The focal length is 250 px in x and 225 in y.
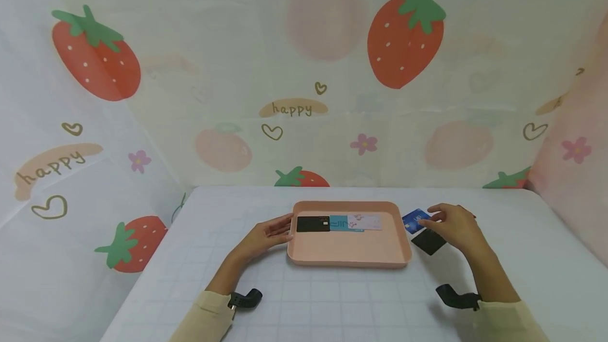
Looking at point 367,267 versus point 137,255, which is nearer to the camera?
point 367,267

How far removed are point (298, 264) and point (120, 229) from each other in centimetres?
43.5

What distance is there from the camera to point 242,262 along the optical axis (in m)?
0.53

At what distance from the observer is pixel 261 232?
56.9 centimetres

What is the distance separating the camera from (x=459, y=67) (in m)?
0.49

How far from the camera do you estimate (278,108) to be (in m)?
0.58

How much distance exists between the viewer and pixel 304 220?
0.66 m

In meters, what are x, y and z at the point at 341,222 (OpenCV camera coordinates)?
(0.098, 0.151, 0.645)

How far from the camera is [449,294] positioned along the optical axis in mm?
425

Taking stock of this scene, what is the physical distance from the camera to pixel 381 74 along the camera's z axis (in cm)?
51.4

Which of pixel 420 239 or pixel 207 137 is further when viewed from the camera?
pixel 207 137

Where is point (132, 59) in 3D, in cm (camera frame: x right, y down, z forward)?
(-35.6, -25.9, 52.0)

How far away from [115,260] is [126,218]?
0.11 meters

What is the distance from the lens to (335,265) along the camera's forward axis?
555 millimetres

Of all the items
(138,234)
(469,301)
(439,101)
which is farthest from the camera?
(138,234)

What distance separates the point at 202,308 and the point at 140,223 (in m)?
0.34

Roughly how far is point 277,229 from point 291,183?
0.628 ft

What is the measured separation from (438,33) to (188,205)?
0.76 meters

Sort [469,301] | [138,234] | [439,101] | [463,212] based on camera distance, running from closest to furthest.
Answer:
1. [469,301]
2. [463,212]
3. [439,101]
4. [138,234]

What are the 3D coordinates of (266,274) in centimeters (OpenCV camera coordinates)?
(-8.1, 25.3, 54.6)

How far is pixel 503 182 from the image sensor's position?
0.68 m

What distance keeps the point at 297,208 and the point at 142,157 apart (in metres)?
0.44

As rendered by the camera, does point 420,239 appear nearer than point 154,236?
Yes
